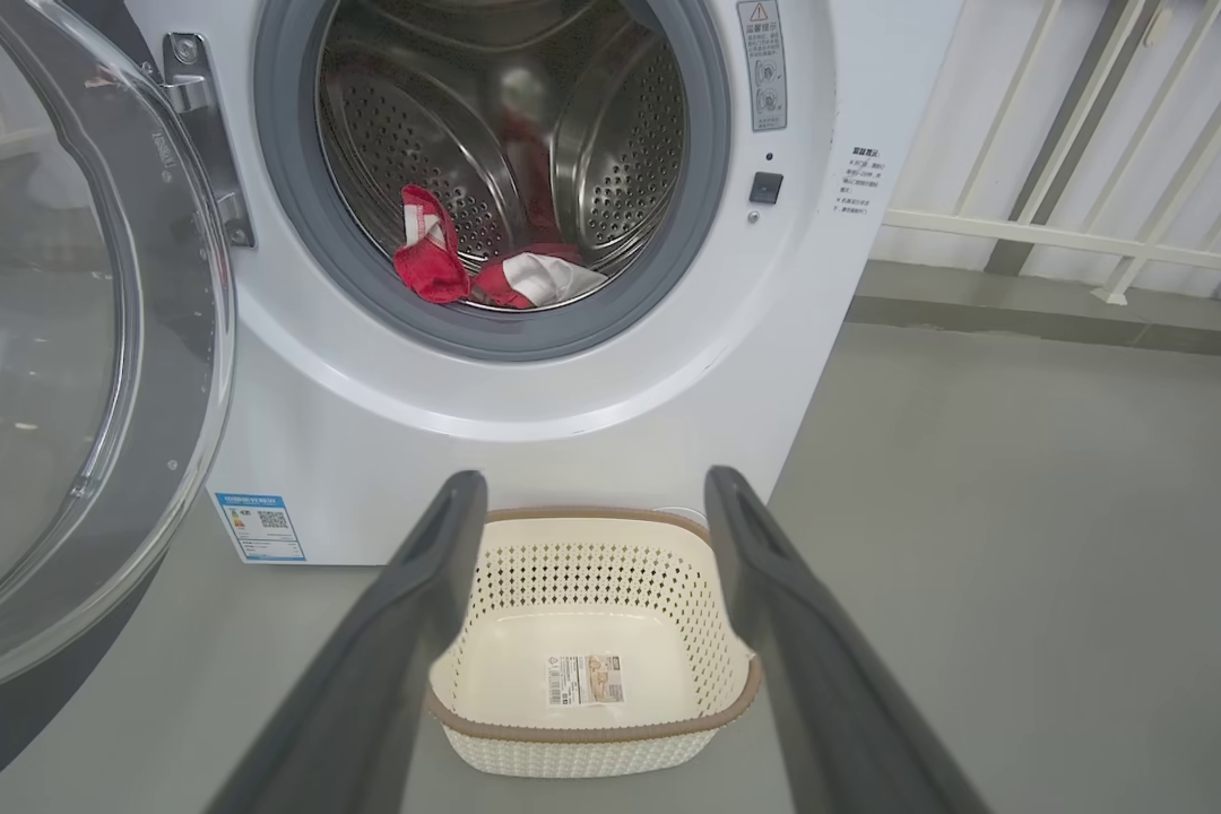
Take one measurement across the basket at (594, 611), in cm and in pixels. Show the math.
Actual size ≈ 23.2 cm
Edges: (594, 510), (594, 776)
Size in pixels = 776 − 510 = 266 px
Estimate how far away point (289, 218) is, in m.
0.40
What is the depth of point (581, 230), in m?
0.74
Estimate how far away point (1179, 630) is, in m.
0.66
